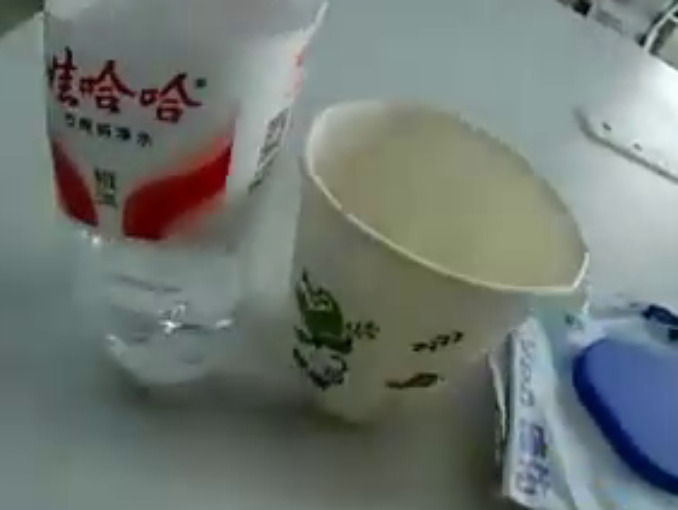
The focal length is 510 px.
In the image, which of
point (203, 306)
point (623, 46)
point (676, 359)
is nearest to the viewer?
point (203, 306)

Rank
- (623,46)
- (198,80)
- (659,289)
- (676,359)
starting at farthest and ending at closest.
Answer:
(623,46), (659,289), (676,359), (198,80)

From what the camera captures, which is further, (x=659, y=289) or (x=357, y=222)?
(x=659, y=289)

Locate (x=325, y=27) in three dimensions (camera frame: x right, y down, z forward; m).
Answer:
(-0.019, -0.178, 0.375)

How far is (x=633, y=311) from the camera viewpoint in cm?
22.3

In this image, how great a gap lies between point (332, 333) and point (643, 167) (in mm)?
374

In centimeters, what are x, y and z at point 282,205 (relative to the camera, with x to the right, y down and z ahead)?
(-2.5, -2.1, 22.0)

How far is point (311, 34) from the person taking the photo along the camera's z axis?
9.2 centimetres

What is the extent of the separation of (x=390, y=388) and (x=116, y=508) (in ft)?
0.283

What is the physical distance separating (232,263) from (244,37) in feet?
0.188

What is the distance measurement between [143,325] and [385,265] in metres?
0.073

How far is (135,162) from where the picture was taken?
8.9 cm

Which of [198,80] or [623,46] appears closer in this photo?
[198,80]

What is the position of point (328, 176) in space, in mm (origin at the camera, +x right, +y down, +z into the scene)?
(-3, -20, 130)

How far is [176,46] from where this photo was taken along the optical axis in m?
0.075

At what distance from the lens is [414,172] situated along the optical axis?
13.8 cm

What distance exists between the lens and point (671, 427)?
0.166m

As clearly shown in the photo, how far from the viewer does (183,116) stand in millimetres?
84

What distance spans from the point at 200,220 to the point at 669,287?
10.93 inches

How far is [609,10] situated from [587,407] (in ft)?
11.027

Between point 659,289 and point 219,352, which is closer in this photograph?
point 219,352

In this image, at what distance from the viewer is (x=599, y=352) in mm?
187

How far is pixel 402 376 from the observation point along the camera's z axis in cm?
12.8
